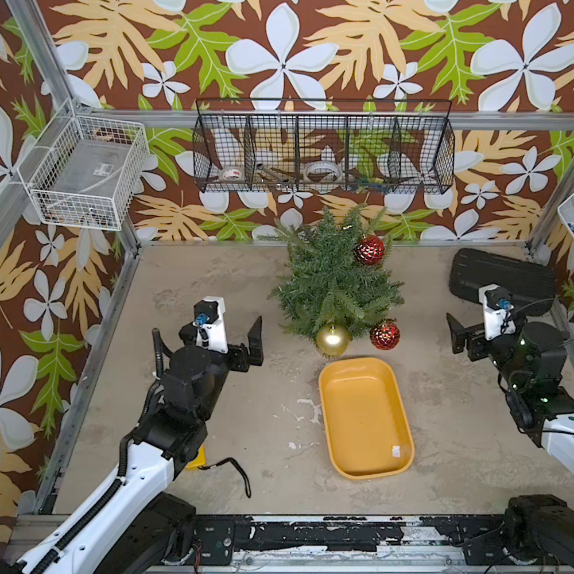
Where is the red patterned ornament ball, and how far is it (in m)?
(369, 249), 0.735 m
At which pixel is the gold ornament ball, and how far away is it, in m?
(332, 339), 0.730 m
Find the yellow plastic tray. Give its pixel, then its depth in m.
(369, 437), 0.858 m
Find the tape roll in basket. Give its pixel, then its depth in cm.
(330, 170), 99.5 cm
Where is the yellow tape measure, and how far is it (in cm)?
(247, 485), 81.6 cm
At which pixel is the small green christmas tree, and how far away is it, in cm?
(322, 280), 78.2 cm
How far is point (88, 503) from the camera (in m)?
0.49
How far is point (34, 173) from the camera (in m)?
0.78
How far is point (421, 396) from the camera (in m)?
0.94
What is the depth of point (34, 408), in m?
0.83
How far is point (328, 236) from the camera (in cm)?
72.5
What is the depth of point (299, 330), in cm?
80.7
